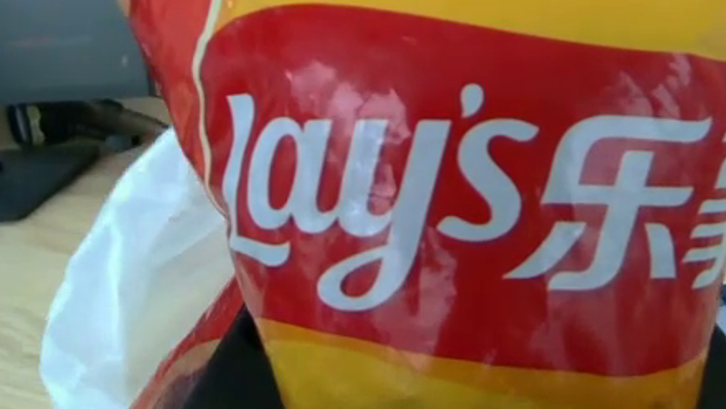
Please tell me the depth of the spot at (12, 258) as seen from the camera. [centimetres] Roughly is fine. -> ~50 centimeters
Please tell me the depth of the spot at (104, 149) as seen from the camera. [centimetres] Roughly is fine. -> ~69 centimeters
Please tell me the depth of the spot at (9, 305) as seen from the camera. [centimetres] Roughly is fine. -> ~44 centimeters
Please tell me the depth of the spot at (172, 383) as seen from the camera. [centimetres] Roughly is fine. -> ~12 centimeters
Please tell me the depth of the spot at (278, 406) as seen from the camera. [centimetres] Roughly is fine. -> ~7 centimeters
